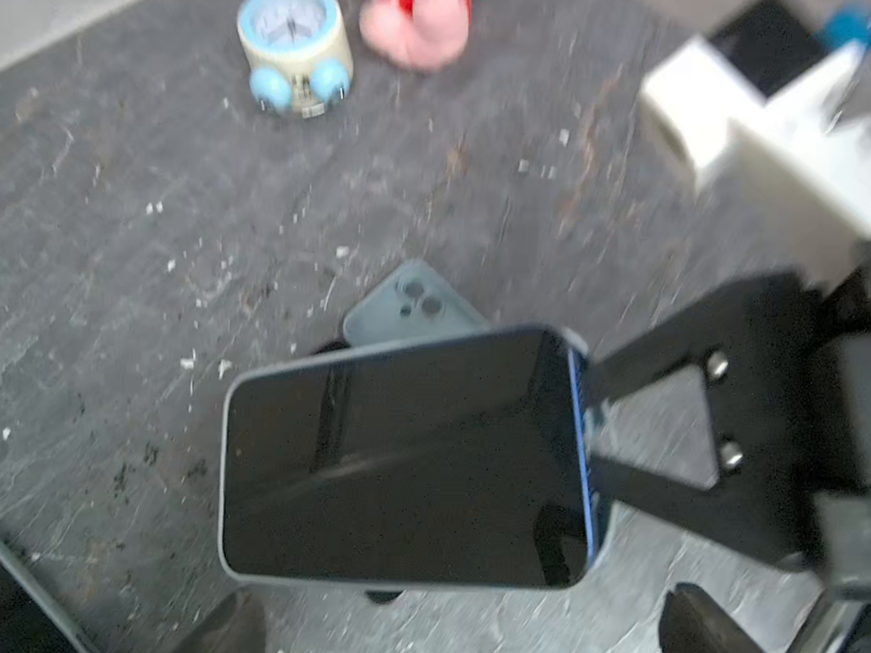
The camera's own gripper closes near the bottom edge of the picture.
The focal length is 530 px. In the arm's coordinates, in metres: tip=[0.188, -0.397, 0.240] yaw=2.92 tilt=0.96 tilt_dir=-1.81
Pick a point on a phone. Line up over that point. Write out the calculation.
Phone: at (406, 464)
Going straight down, the gripper lands at: (451, 629)
Gap right in the image ~ -0.016 m
Gap up in the image ~ 0.046 m
Image right, in the arm's axes = (cos(yaw), sin(yaw)) = (cos(2.92), sin(2.92)) = (-0.976, 0.220)
Image up, in the arm's axes = (-sin(yaw), cos(yaw)) = (-0.220, -0.976)
Move = gap right * image right + gap up * image up = -0.016 * (-0.976, 0.220) + 0.046 * (-0.220, -0.976) = (0.005, -0.048) m
New position = tip + move = (0.188, -0.397) + (0.005, -0.048) = (0.193, -0.445) m
Length of the move = sqrt(0.005**2 + (-0.048)**2) = 0.048 m
Already lined up (within 0.02 m)? 0.048 >= 0.02, so no
